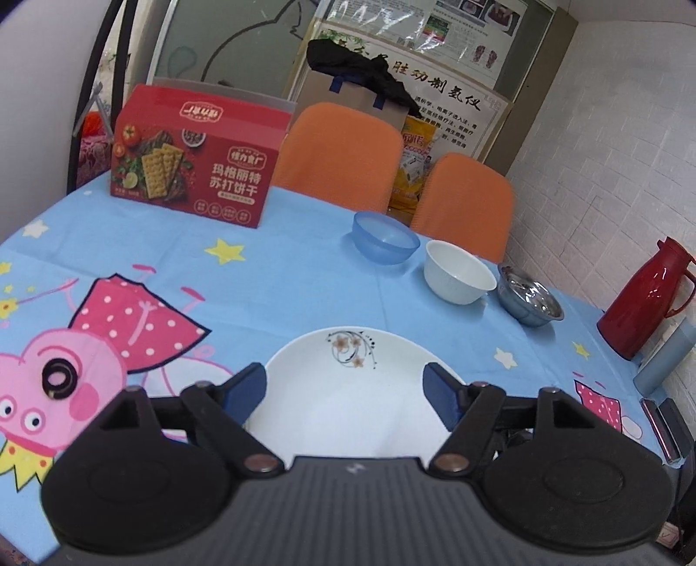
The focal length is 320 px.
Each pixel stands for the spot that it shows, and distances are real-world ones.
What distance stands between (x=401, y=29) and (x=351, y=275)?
50.05 inches

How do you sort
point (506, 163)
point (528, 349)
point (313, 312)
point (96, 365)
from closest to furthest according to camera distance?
point (96, 365)
point (313, 312)
point (528, 349)
point (506, 163)

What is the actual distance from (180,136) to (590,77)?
4.799ft

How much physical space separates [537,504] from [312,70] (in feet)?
4.274

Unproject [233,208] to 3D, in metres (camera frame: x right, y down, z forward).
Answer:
(-0.161, -0.103, 0.385)

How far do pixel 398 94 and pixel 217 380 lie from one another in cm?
119.1

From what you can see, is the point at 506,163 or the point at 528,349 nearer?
the point at 528,349

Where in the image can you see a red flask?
[644,301]

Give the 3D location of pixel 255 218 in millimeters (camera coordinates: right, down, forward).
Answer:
(-135, -92, 398)

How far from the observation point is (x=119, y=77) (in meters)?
0.361

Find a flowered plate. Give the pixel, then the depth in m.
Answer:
(348,392), 0.227 m

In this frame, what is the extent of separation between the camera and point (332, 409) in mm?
215

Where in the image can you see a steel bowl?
(529,301)

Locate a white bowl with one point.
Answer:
(459, 279)

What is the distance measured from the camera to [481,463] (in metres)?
0.061

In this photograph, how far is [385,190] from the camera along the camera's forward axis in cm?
93.2

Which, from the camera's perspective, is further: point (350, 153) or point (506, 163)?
point (506, 163)

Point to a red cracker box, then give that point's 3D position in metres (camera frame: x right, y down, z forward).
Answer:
[196,174], at (-0.202, -0.142, 0.348)

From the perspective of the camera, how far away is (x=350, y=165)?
0.919 metres

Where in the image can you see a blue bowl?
[385,237]

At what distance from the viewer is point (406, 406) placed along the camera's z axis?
0.233 meters

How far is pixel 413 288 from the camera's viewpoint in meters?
0.437

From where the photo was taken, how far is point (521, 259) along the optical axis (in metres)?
1.184
